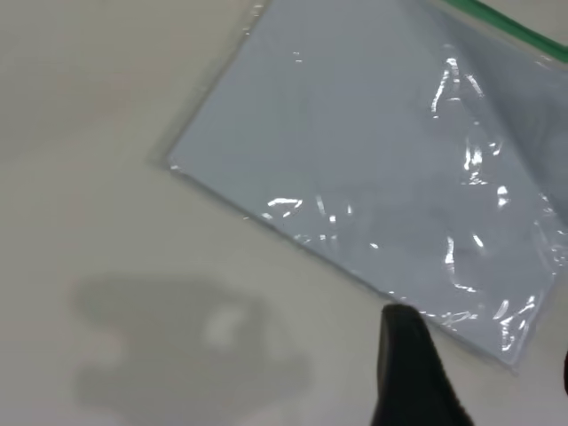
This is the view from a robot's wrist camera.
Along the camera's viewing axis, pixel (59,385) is thirty-seven centimetres out.
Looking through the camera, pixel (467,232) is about forty-three centimetres away.
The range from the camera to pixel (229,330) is forty centimetres.
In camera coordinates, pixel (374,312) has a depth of forty-two centimetres.
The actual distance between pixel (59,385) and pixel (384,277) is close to twenty-four centimetres.
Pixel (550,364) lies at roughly forty-four centimetres from the camera.
